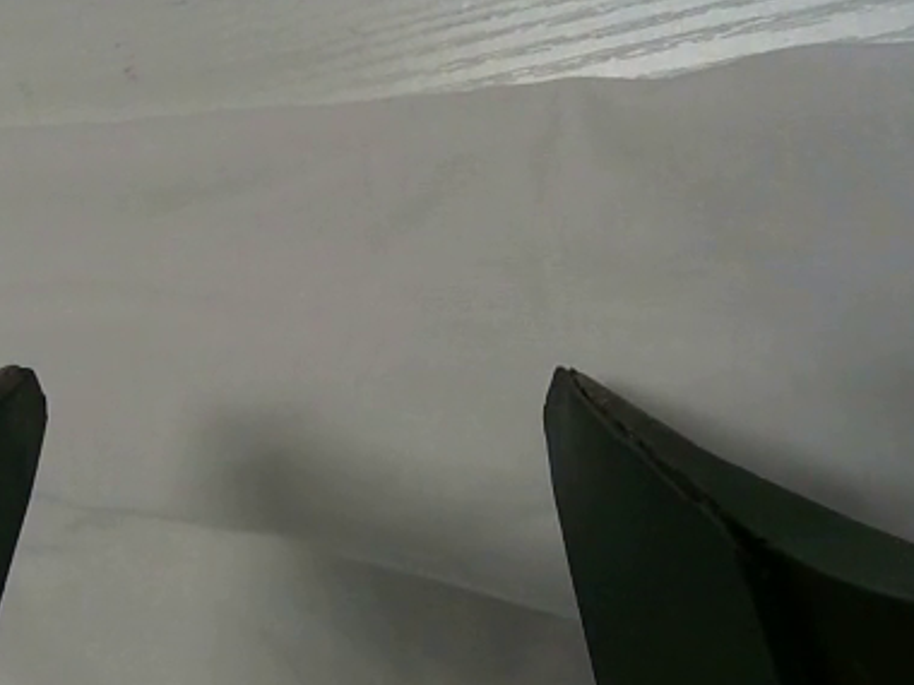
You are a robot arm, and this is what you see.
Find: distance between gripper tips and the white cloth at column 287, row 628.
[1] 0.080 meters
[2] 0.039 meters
[1]

